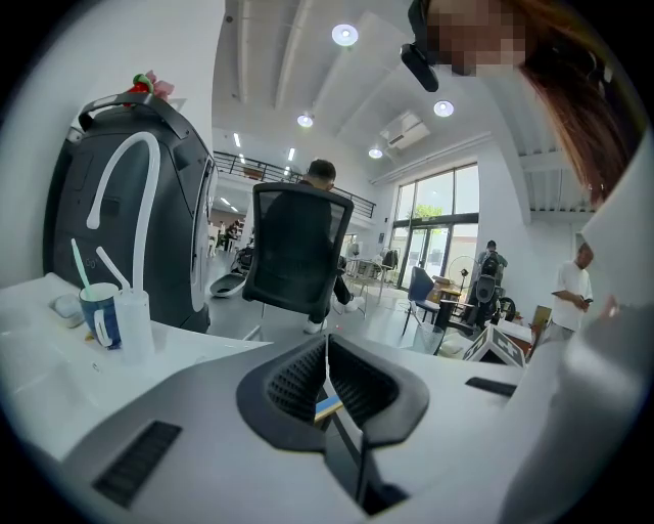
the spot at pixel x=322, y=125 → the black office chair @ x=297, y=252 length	21 ft
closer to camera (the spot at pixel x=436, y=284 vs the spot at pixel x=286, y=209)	the spot at pixel x=286, y=209
